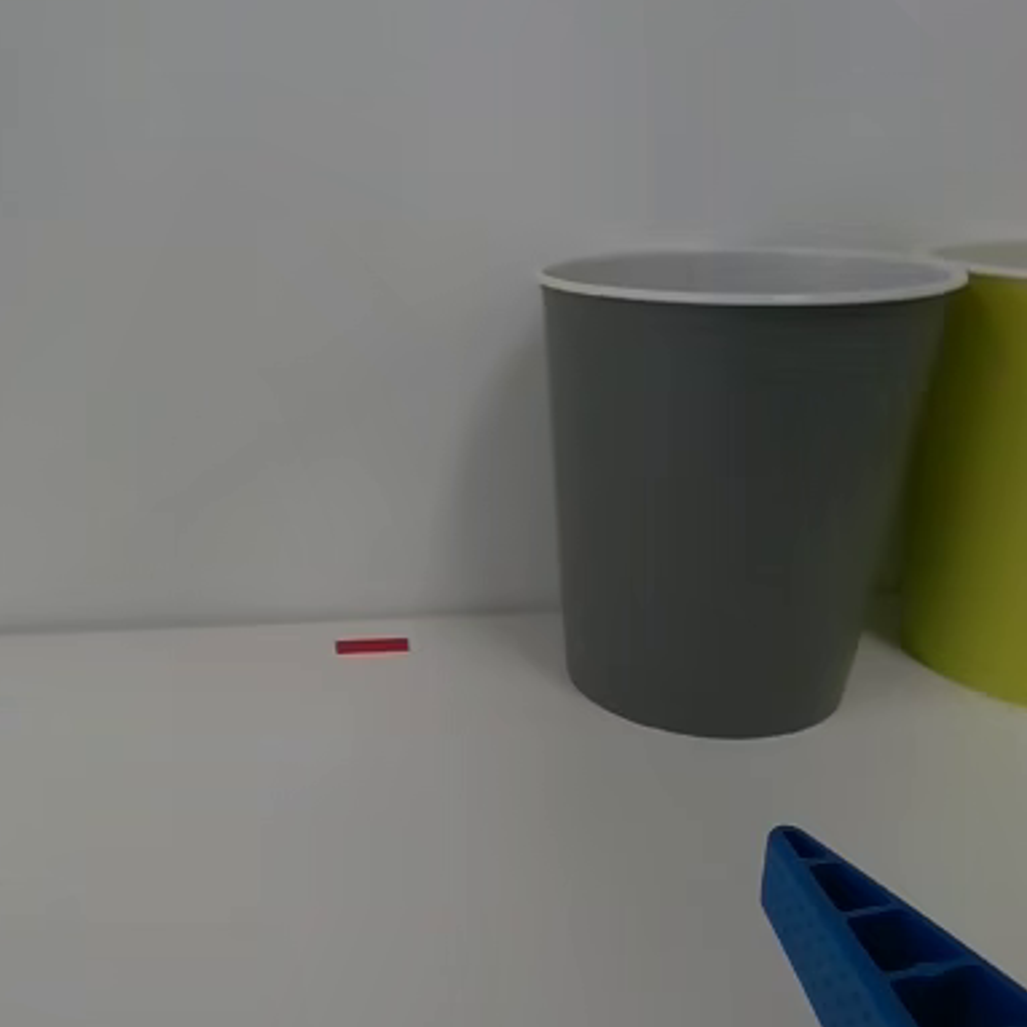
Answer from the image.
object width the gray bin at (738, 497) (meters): 0.165
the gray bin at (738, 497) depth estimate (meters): 0.477
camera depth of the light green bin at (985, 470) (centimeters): 53.8
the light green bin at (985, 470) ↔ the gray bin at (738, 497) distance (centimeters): 16.2
